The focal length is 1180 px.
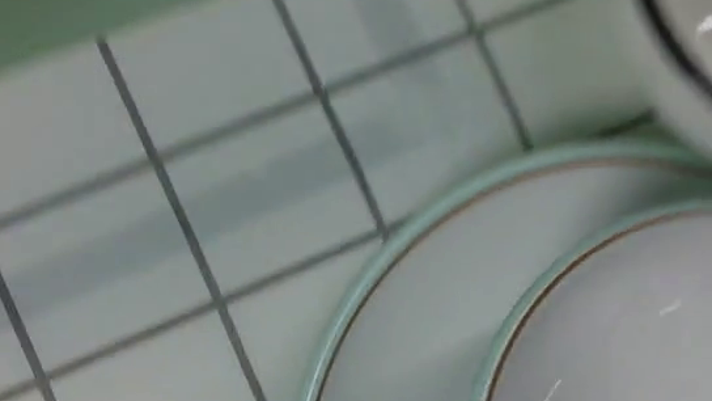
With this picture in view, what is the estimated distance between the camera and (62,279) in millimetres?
299

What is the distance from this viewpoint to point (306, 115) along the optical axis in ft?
1.056

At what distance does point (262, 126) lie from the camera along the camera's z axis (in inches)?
12.56

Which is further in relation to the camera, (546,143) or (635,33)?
(546,143)

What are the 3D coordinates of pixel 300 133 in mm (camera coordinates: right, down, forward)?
(-15, -18, 320)

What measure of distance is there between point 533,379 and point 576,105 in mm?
81

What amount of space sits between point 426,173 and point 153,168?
7.3cm

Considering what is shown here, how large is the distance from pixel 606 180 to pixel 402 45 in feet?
0.222

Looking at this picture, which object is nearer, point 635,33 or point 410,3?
point 635,33

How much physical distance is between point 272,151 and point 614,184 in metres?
0.091

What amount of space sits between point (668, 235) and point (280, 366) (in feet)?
0.348

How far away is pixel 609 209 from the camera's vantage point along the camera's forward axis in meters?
0.310

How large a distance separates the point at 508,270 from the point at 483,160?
38 mm

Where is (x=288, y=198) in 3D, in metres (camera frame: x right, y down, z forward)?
(-0.018, 0.000, 0.314)

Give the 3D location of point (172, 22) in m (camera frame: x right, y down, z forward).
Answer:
(-0.049, -0.047, 0.323)

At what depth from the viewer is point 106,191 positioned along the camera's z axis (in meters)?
0.307

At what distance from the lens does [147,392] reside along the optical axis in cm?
29.4

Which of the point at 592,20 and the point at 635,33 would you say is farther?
the point at 592,20

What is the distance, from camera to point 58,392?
291mm

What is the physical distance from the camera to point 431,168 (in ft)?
1.060

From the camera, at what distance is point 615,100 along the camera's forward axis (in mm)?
337
